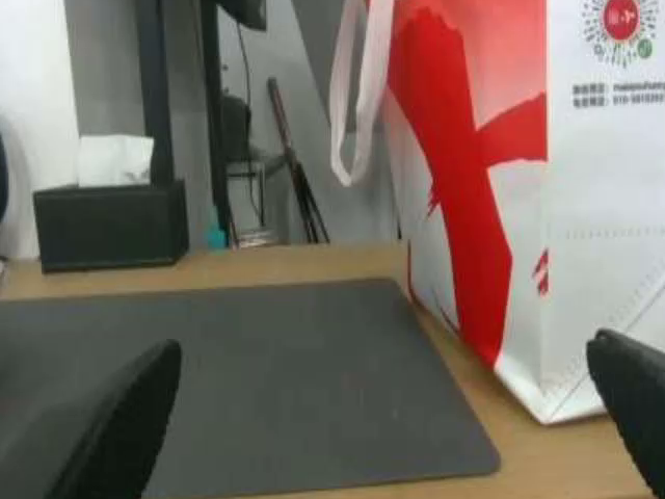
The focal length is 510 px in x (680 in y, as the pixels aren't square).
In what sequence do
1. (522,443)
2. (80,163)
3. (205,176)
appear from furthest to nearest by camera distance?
(205,176) > (80,163) > (522,443)

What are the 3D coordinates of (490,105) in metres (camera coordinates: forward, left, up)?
(0.295, -0.091, 0.062)

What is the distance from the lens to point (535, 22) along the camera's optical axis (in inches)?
11.02

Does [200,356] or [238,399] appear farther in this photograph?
[200,356]

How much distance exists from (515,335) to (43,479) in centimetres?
27.5

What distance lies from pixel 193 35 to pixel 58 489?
1267 mm

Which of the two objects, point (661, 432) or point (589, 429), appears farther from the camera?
point (589, 429)

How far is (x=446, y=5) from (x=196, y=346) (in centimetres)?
28.4

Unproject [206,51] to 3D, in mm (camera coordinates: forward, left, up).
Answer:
(1292, 310, 364)

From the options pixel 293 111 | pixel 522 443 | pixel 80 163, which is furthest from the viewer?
pixel 293 111

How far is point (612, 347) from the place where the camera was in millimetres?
107

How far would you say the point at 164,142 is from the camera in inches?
34.92

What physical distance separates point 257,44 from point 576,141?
2.504 m

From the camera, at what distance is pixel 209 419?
1.049ft

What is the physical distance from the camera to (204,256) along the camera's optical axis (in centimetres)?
79.9

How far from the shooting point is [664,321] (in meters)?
0.282

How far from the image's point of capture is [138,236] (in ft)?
2.402

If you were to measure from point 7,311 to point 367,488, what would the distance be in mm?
495

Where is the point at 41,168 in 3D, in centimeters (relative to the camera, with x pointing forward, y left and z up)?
(82.5, 46.3, 9.5)

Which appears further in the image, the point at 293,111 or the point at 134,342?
the point at 293,111

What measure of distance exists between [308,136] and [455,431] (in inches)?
98.24

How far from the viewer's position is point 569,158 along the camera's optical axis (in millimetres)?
278

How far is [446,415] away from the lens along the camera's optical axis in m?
0.305
